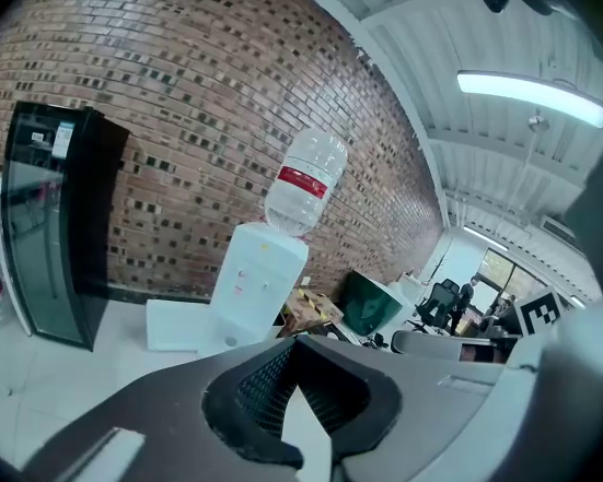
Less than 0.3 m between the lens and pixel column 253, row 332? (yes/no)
no
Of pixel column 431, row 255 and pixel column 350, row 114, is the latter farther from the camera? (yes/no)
no
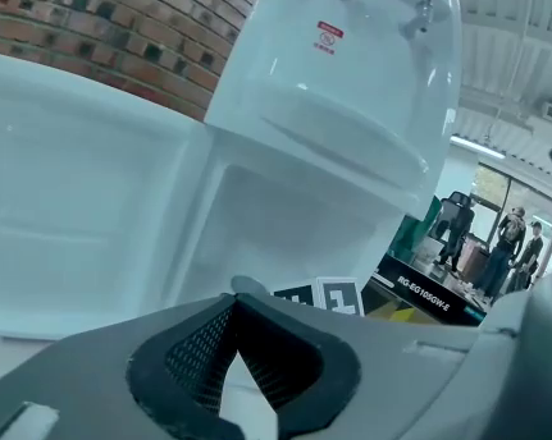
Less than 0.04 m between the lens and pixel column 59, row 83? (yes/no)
no
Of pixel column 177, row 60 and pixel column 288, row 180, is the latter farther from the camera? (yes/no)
no
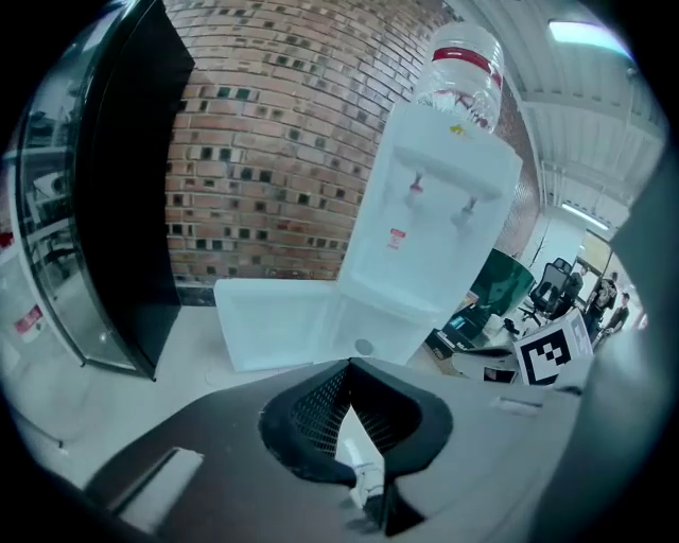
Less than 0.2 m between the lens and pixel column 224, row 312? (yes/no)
no
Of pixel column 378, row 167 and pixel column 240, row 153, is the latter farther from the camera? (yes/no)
yes
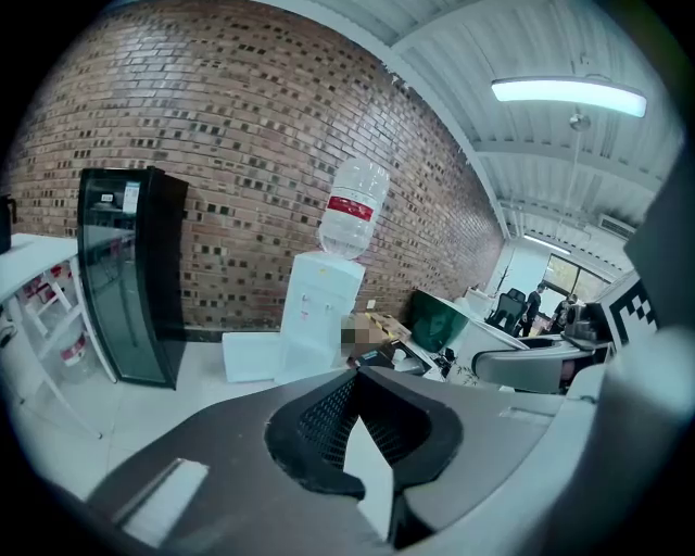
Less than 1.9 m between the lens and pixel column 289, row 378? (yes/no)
yes
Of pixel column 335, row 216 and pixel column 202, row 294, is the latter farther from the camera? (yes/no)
yes
